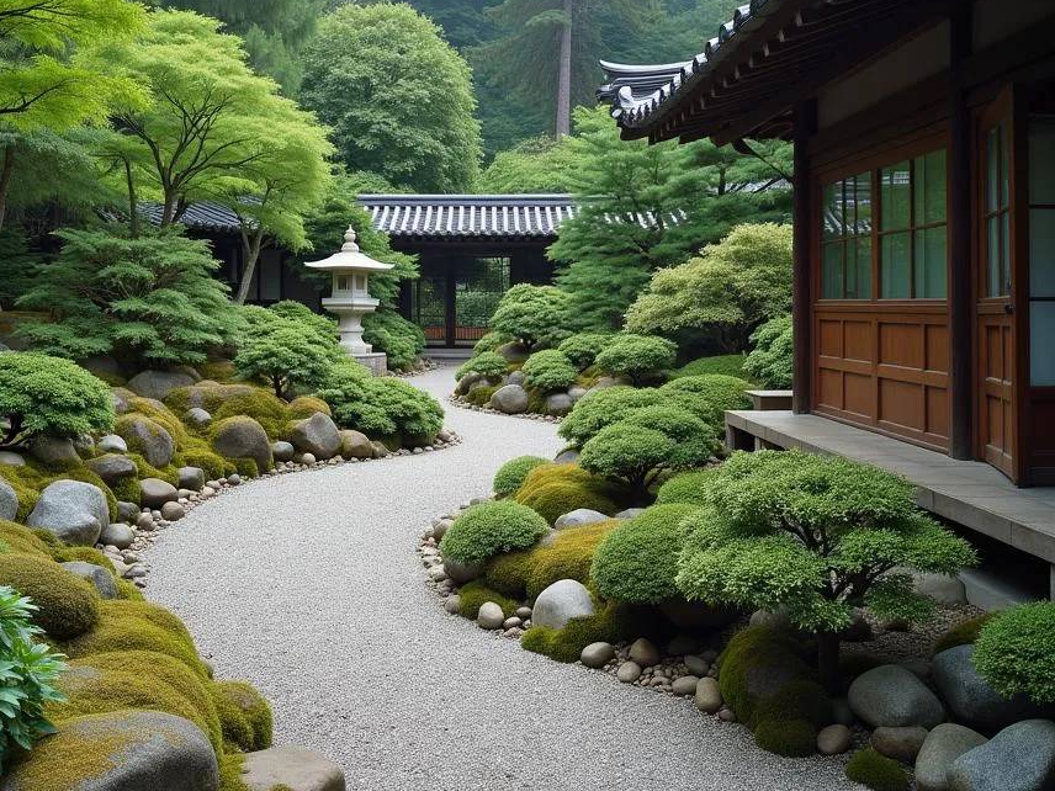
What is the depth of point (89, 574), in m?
5.102
